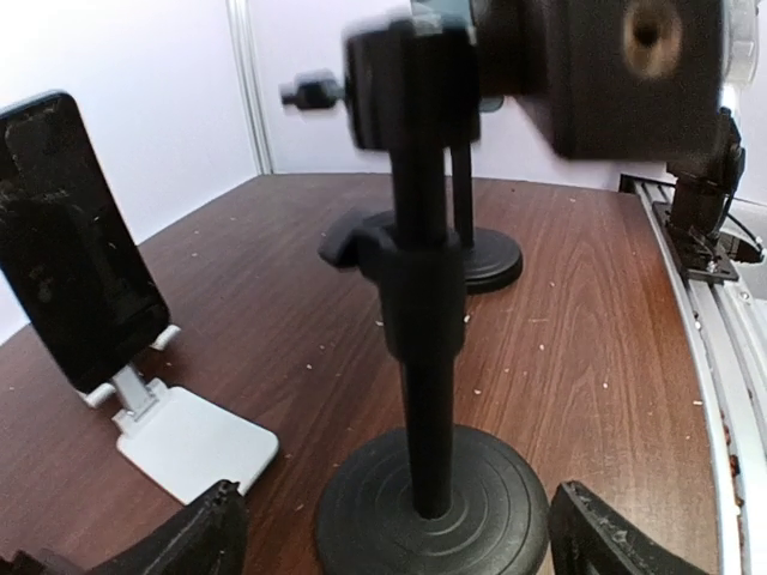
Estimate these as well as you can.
The sideways correction needed to align the end effector with the white stand at (180,437) is 14 cm to the left.
Relative to the jaws, the side-to-side position of the black stand at (491,252) is 9 cm to the right.
The arm's lateral step to align the jaws with the dark phone is 16 cm to the left.
The approach-axis offset between the TCP and the white stand at (180,437) is 10 cm.
